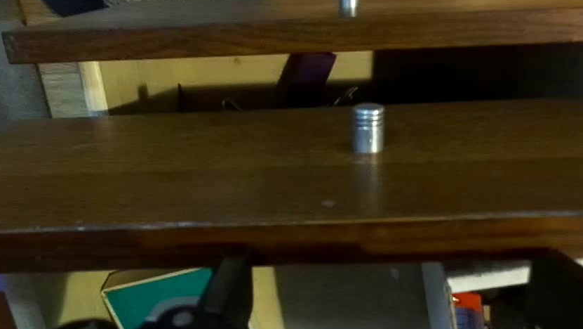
how far pixel (313, 117) from pixel (552, 76)
Report lengths in mm.
215 millimetres

What depth would a depth sensor at the camera report for pixel (552, 76), in mm?
370 millimetres

What's the depth of pixel (205, 51) in this frame, in mm?
269 millimetres

In this image, which is closer: pixel (28, 151) or pixel (487, 181)?
Pixel (487, 181)

Estimate how far from the lens pixel (128, 150) is. Report lengths in mm.
219 millimetres

What distance separates pixel (487, 181) from pixel (28, 151), in mm?
188 millimetres

